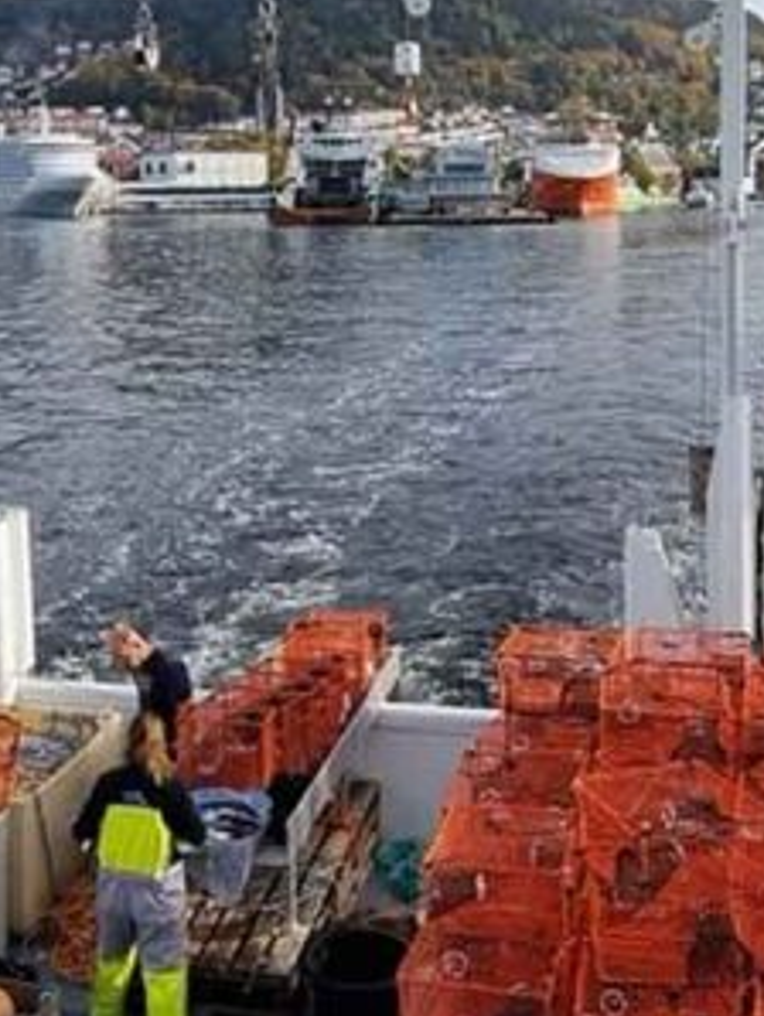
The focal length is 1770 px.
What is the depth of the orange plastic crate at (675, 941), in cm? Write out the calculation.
Opposite edges: (588, 954), (741, 945)
True span ≈ 34.8 cm
Span in pixels = sqrt((741 - 588)^2 + (954 - 945)^2) = 153 px
Distance = focal length * true span / span in pixels = 1770 * 34.8 / 153 = 402.6 cm
